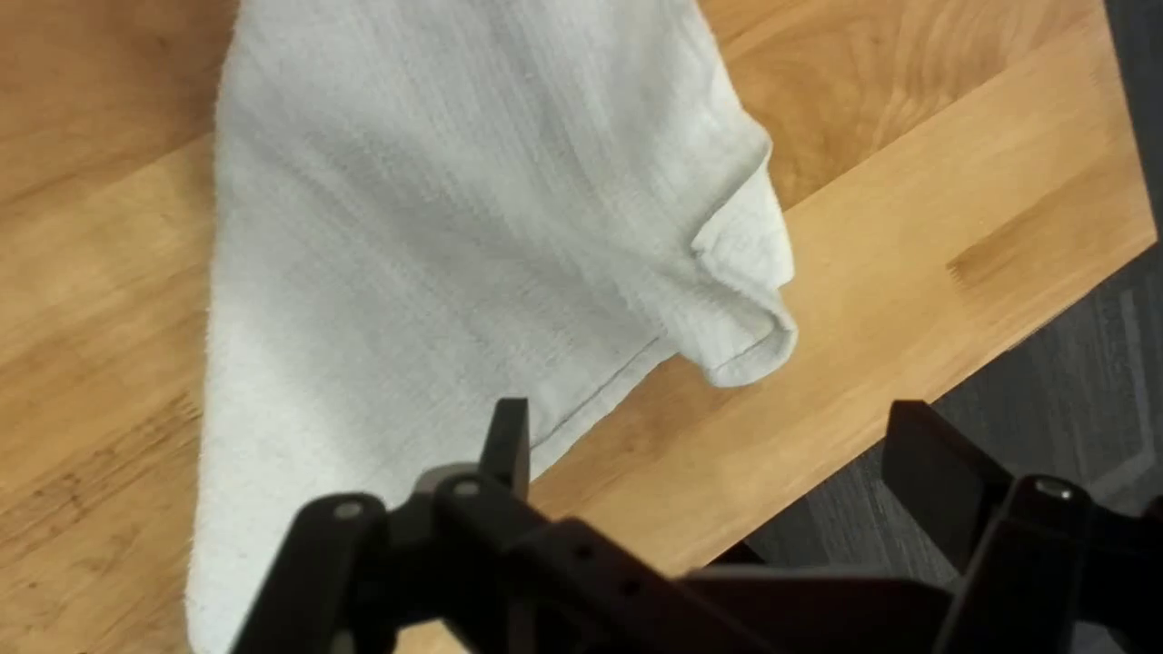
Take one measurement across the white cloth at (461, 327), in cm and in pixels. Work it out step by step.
True span ~ 24.5 cm
Opposite edges: (210, 327), (794, 327)
Span in pixels = 794 - 210 = 584 px
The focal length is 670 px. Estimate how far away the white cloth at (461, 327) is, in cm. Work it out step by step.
Depth = focal length * true span / span in pixels = 670 * 24.5 / 584 = 28.1 cm
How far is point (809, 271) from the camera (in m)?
0.34
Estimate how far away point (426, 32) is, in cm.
26.6
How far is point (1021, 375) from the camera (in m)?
1.61
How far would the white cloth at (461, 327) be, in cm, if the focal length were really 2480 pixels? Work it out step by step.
Depth = focal length * true span / span in pixels = 2480 * 24.5 / 584 = 104.0 cm
